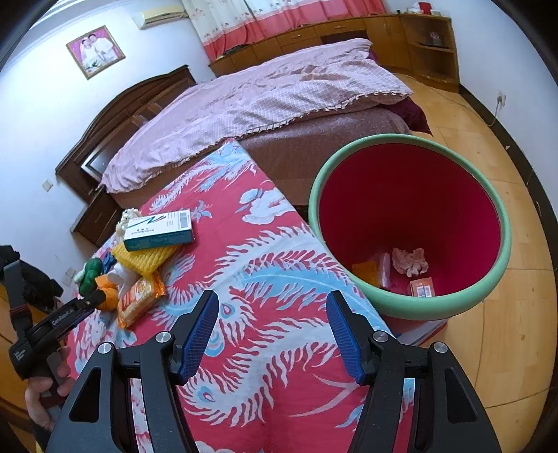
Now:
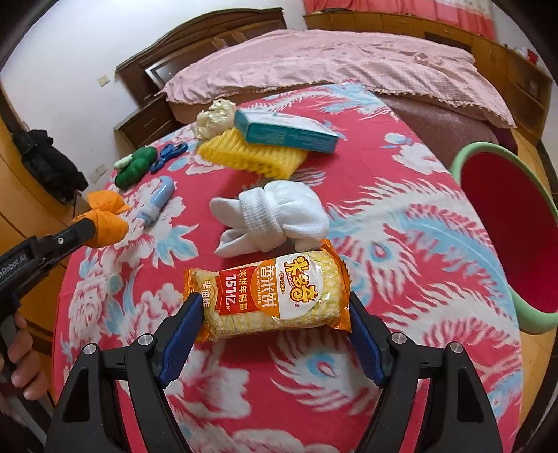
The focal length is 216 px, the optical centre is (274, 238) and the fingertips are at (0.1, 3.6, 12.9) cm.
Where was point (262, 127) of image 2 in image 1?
[132, 240]
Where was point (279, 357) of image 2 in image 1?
[184, 393]
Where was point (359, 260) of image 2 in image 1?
[215, 320]
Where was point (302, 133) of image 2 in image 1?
[159, 236]
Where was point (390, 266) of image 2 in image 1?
[234, 319]
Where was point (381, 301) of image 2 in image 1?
[230, 346]
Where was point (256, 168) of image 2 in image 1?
[138, 271]
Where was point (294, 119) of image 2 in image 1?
[162, 221]
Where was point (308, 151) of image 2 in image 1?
[174, 245]
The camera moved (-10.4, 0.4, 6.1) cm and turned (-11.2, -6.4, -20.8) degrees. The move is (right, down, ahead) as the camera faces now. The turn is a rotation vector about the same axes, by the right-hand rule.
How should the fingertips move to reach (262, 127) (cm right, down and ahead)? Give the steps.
Match in image 1: (132, 240)
Lens distortion: too large to triangulate
Depth ≈ 16.2 cm
Right of the camera ≈ -1.0 cm
Down from the camera ≈ -9.3 cm
Offset = (right, down, depth) - fingertips = (-1.0, -9.3, 16.2) - (0.1, 3.6, 12.9) = (-1.1, -12.9, 3.3) cm
Is that point where the fingertips would close? no
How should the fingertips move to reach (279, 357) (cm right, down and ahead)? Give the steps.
Match in image 1: (184, 393)
Lens distortion: too large to triangulate
Depth ≈ 11.3 cm
Right of the camera ≈ 0.3 cm
Down from the camera ≈ 7.0 cm
Offset = (right, down, depth) - fingertips = (0.3, 7.0, 11.3) - (0.1, 3.6, 12.9) = (0.2, 3.4, -1.6) cm
Is that point where the fingertips would close? no
